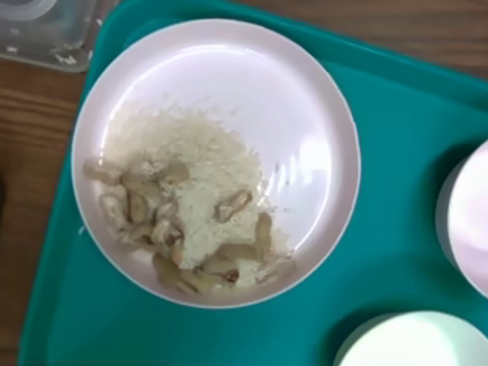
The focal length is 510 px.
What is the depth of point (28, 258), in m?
0.344
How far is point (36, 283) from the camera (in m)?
0.329
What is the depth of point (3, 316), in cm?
34.4
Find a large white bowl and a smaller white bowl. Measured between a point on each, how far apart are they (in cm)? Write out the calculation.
Large white bowl: pixel (221, 66), depth ≈ 33.7 cm
Smaller white bowl: pixel (412, 352), depth ≈ 36.0 cm
Difference across the image ≈ 23.7 cm
Depth difference = 36.0 − 33.7 = 2.3 cm
Distance = √(difference across the image² + depth difference²) = √(23.7² + 2.3²) = 23.8 cm
